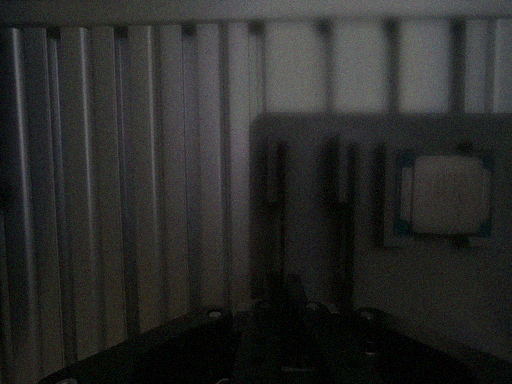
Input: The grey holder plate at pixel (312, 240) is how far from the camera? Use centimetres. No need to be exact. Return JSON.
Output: {"result_cm": 18}
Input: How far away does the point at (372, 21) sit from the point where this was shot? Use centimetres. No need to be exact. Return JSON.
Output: {"result_cm": 18}
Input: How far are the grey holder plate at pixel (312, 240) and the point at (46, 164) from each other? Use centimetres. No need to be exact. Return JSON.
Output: {"result_cm": 17}
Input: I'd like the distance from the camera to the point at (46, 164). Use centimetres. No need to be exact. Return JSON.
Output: {"result_cm": 19}
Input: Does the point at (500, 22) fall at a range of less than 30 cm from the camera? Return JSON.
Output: {"result": true}
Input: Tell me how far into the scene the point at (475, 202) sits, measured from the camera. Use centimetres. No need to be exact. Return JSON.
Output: {"result_cm": 17}
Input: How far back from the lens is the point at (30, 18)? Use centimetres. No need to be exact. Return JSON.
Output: {"result_cm": 19}
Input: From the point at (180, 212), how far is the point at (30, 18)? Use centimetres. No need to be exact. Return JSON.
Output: {"result_cm": 15}
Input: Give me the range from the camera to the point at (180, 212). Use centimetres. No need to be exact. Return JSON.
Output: {"result_cm": 19}
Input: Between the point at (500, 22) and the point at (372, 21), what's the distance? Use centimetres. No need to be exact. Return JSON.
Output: {"result_cm": 8}
